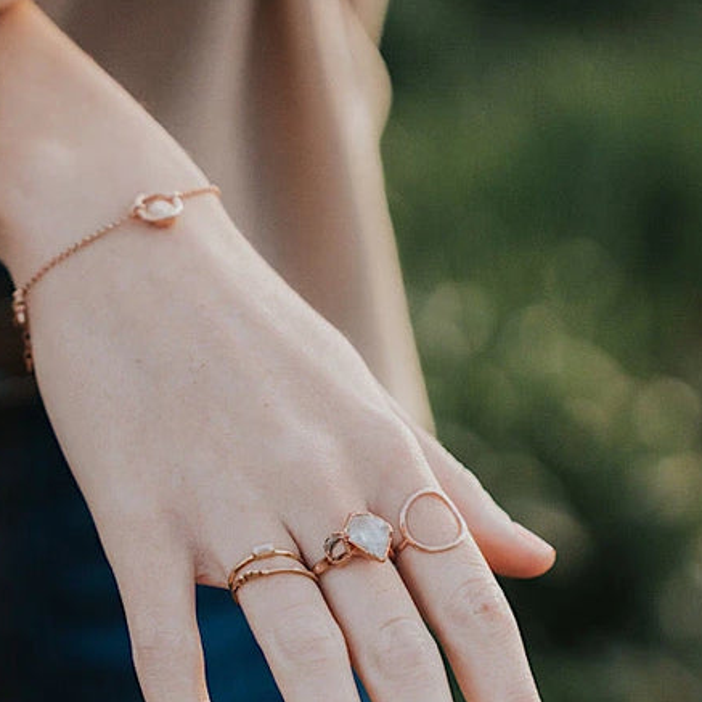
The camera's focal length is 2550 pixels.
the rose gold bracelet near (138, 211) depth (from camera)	0.559 meters
